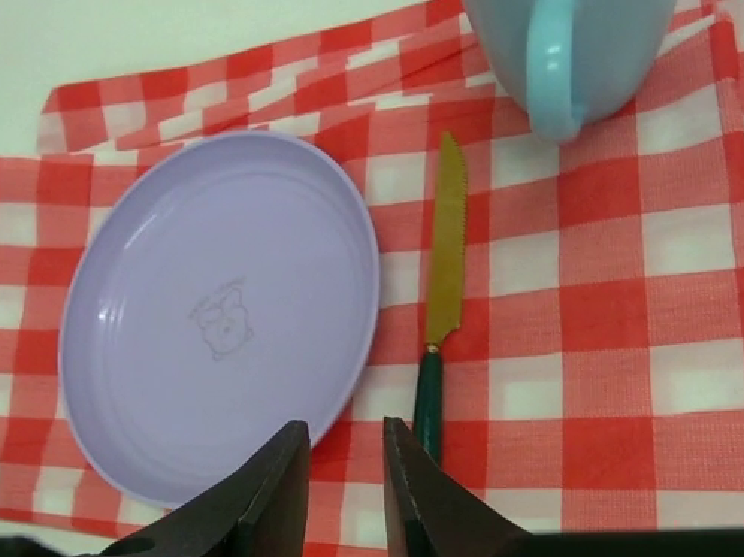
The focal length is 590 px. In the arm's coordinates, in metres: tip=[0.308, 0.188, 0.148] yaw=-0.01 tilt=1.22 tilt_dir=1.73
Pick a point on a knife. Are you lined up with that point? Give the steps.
Knife: at (447, 256)
Spot straight below the gripper: (466, 476)
Gap right in the picture: about -0.002 m
Gap up in the picture: about 0.101 m
Picture right, in the arm's axes = (cos(yaw), sin(yaw)) = (cos(-0.01), sin(-0.01)) = (1.000, -0.010)
Picture up, in the arm's axes = (-sin(yaw), cos(yaw)) = (0.010, 1.000)
Move = gap right * picture right + gap up * picture up = -0.002 * (1.000, -0.010) + 0.101 * (0.010, 1.000) = (-0.001, 0.101) m
New position = tip + move = (0.308, 0.188) + (-0.001, 0.101) = (0.307, 0.289) m
Length of the move = sqrt((-0.001)^2 + 0.101^2) = 0.101 m
Lined up (within 0.02 m)? 0.101 >= 0.02, so no
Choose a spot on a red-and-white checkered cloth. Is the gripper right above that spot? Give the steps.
Red-and-white checkered cloth: at (620, 353)
Spot straight below the gripper: (466, 476)
Gap right in the picture: about 0.066 m
Gap up in the picture: about 0.045 m
Picture right, in the arm's axes = (cos(yaw), sin(yaw)) = (cos(-0.01), sin(-0.01)) = (1.000, -0.010)
Picture up, in the arm's axes = (-sin(yaw), cos(yaw)) = (0.010, 1.000)
Move = gap right * picture right + gap up * picture up = 0.066 * (1.000, -0.010) + 0.045 * (0.010, 1.000) = (0.066, 0.044) m
New position = tip + move = (0.308, 0.188) + (0.066, 0.044) = (0.374, 0.232) m
Length of the move = sqrt(0.066^2 + 0.044^2) = 0.079 m
Lined up (within 0.02 m)? 0.079 >= 0.02, so no
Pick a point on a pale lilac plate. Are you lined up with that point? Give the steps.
Pale lilac plate: at (221, 308)
Spot straight below the gripper: (466, 476)
Gap right in the picture: about -0.128 m
Gap up in the picture: about 0.097 m
Picture right, in the arm's axes = (cos(yaw), sin(yaw)) = (cos(-0.01), sin(-0.01)) = (1.000, -0.010)
Picture up, in the arm's axes = (-sin(yaw), cos(yaw)) = (0.010, 1.000)
Move = gap right * picture right + gap up * picture up = -0.128 * (1.000, -0.010) + 0.097 * (0.010, 1.000) = (-0.127, 0.098) m
New position = tip + move = (0.308, 0.188) + (-0.127, 0.098) = (0.181, 0.286) m
Length of the move = sqrt((-0.127)^2 + 0.098^2) = 0.160 m
Lined up (within 0.02 m)? 0.160 >= 0.02, so no
